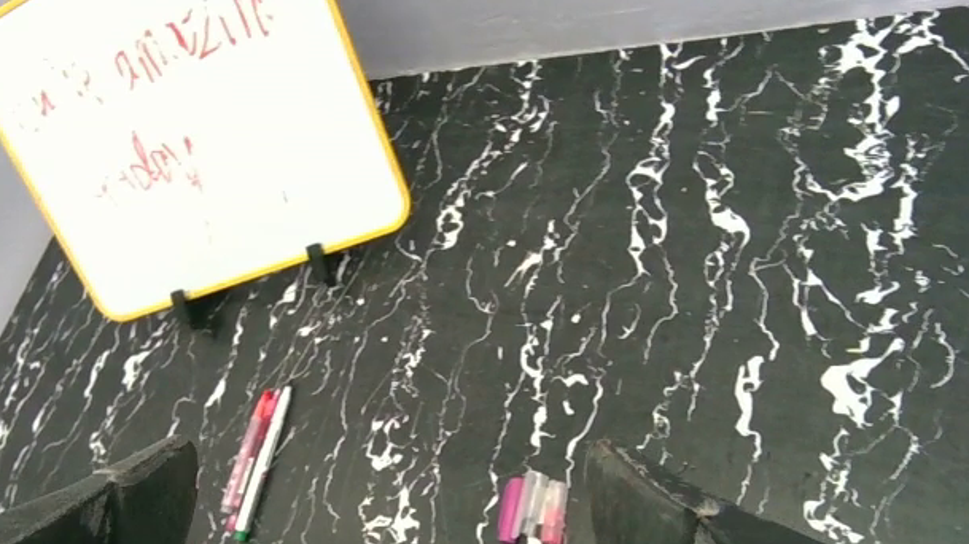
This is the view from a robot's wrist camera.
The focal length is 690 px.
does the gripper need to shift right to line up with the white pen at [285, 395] no
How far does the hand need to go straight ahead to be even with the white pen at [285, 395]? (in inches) 10.6 in
